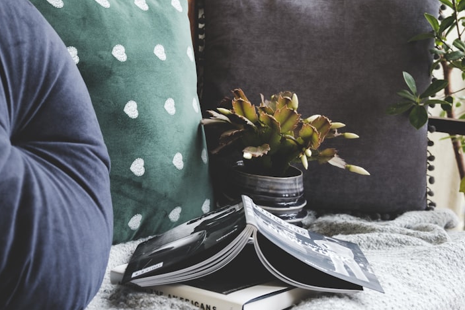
the open magazine depth value (m):
1.00
viewer distance to the gray pillow @ (x=330, y=69) (m):
1.44
distance point (x=375, y=42) to the open magazine @ (x=260, y=251) (m):
0.61
the green polka dot pillow @ (x=135, y=92) z-depth (m):
1.21
depth gap point (x=313, y=52) vs point (x=73, y=105) (m):
0.47
camera range to the closed white book (m):
0.98
camera depth of point (x=127, y=63) (m):
1.21
distance from the gray pillow @ (x=330, y=69) to the green polka dot pillow @ (x=135, y=92) (m):
0.42
